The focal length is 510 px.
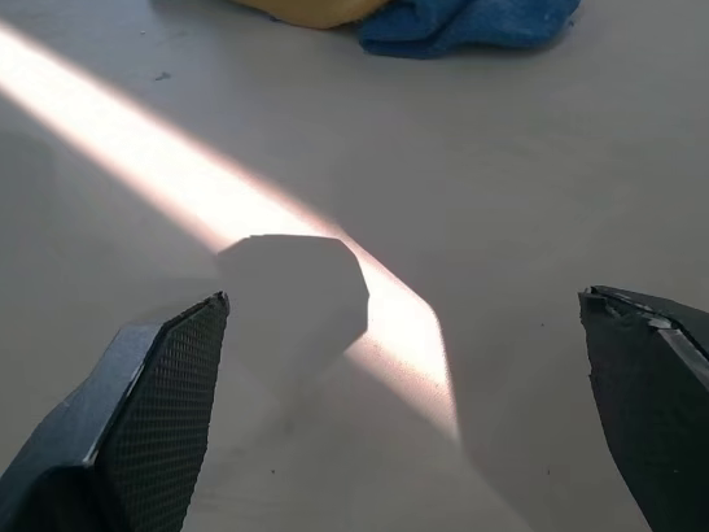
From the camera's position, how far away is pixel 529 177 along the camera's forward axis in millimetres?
181

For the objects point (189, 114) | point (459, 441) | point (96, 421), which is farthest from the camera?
point (189, 114)

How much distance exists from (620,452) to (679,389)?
0.02 meters

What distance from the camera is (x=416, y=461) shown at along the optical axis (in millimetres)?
128

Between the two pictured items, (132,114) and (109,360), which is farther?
(132,114)

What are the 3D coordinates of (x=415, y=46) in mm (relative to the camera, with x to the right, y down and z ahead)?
(28, -100, 230)

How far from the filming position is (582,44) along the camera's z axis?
0.732ft

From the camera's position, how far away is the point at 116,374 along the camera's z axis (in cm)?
6.8

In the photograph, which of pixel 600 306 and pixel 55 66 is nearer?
pixel 600 306

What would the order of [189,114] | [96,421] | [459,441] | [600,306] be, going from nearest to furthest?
[96,421]
[600,306]
[459,441]
[189,114]

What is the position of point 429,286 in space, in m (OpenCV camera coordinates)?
(0.023, 0.006, 0.161)

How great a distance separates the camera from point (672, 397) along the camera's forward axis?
6.9 centimetres

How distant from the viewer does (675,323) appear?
74mm

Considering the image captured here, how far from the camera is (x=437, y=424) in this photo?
133 mm

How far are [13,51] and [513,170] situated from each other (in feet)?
0.99

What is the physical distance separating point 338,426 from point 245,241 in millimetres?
78

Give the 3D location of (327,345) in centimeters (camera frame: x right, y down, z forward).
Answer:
(-0.8, 2.4, 15.4)

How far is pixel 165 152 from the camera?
0.22 meters

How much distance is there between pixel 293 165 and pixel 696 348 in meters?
0.16

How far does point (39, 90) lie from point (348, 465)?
0.26 meters

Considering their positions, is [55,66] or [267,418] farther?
[55,66]

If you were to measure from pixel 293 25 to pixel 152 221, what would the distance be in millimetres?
140

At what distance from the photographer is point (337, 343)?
154 mm
